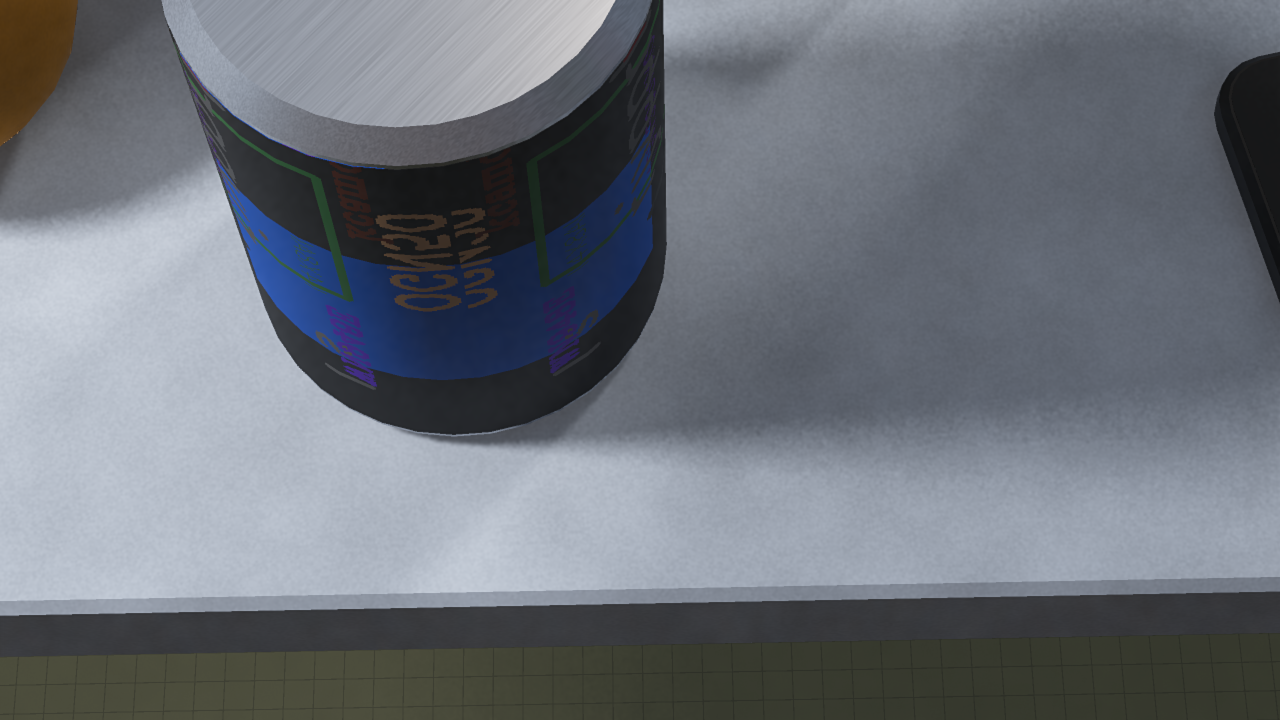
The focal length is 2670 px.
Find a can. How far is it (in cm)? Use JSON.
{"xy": [441, 192], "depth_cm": 38.5}
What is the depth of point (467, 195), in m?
0.387
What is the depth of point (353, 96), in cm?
37.6
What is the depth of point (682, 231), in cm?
49.0
